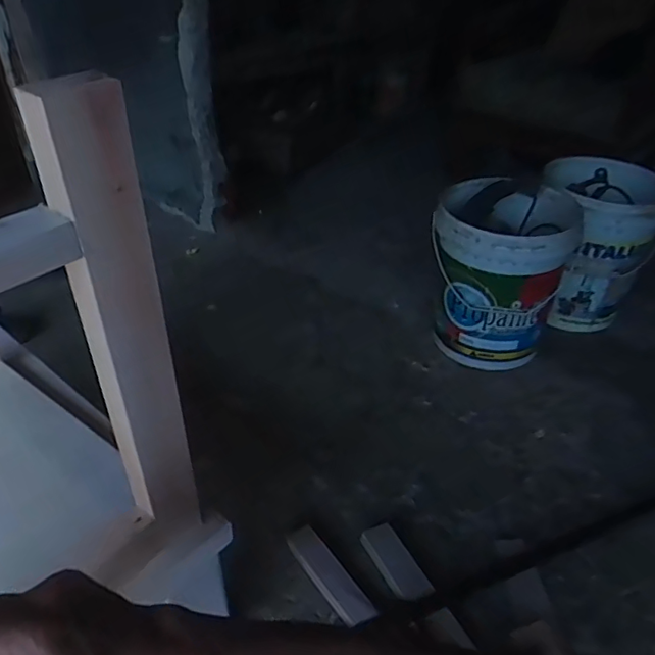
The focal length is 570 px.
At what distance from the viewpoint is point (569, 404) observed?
1.367 m

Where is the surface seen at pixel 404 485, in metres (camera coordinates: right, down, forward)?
(0.153, 0.313, 1.131)

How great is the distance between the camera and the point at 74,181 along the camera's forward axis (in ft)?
1.179

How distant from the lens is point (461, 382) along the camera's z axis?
135.6 cm

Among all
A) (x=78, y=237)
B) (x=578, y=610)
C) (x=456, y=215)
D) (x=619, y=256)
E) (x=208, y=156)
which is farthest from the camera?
(x=208, y=156)

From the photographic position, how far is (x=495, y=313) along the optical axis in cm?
129.1

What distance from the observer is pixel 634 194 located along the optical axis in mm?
1529

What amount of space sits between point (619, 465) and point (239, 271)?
1173 mm

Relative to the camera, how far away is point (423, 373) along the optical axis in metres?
1.367

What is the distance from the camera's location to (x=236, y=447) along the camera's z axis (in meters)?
1.093

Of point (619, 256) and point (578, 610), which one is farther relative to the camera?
point (619, 256)

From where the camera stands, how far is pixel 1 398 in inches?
30.16

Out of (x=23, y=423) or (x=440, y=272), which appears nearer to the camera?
(x=23, y=423)

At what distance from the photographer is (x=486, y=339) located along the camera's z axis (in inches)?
52.62

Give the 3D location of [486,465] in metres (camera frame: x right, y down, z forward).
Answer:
(0.333, 0.290, 1.197)

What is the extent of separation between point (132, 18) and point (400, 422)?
1342 millimetres

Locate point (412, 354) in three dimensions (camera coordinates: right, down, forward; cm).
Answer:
(21.0, 6.7, 140.4)

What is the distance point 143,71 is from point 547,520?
160.5 cm

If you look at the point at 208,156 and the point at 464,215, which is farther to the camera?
the point at 208,156

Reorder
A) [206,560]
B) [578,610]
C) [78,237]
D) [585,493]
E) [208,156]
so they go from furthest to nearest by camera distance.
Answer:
[208,156]
[585,493]
[578,610]
[206,560]
[78,237]

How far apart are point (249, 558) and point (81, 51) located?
1622mm

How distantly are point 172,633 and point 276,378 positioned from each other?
1.044 m

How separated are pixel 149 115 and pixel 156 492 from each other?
1.542m
